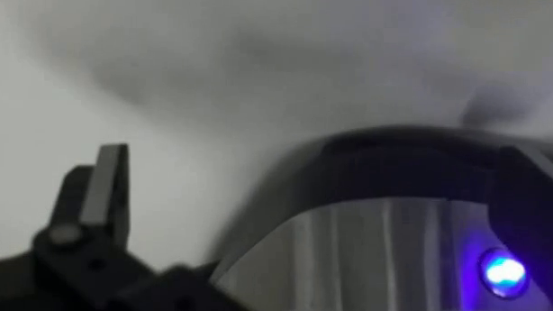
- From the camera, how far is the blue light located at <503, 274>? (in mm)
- 165mm
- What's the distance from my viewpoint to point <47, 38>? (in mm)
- 155mm
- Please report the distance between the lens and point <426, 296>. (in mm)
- 158mm
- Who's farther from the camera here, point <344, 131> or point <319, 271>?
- point <344, 131>
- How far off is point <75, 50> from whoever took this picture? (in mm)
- 160mm
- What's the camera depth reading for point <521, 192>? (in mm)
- 156mm
